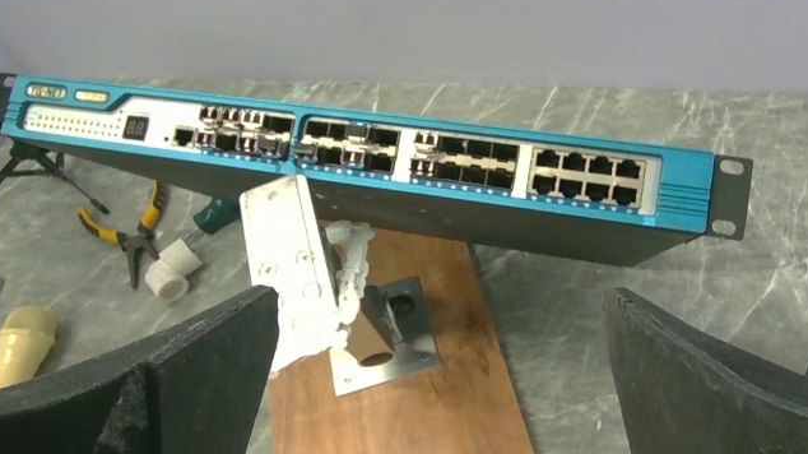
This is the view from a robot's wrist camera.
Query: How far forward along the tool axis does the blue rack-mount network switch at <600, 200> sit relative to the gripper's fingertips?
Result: 11.6 cm
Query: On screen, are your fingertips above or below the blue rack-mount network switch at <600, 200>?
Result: below
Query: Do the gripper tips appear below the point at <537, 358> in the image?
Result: no
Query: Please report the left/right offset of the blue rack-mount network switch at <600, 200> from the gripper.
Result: right 8.0 cm
